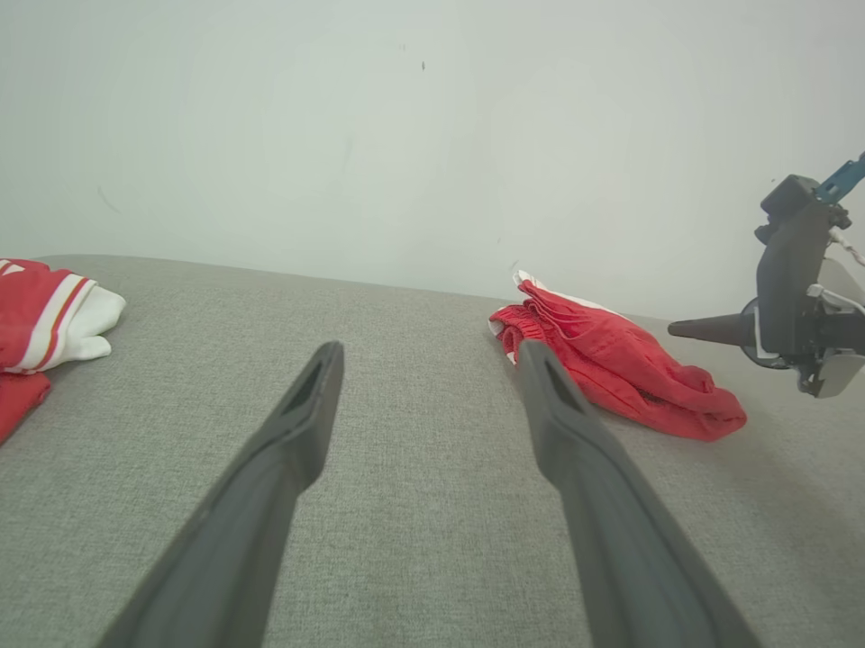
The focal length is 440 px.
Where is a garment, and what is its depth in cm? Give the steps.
Position in the image: (655, 390)
Edge pixels: (505, 308), (741, 427)
Size in the image = sqrt((741 - 505)^2 + (427 - 308)^2) = 264 px
Real size ≈ 20.3 cm
Distance from the camera = focal length * real size / size in the image = 440 * 20.3 / 264 = 33.8 cm
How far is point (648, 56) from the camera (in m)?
0.589
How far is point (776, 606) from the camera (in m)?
0.230
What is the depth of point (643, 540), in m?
0.061
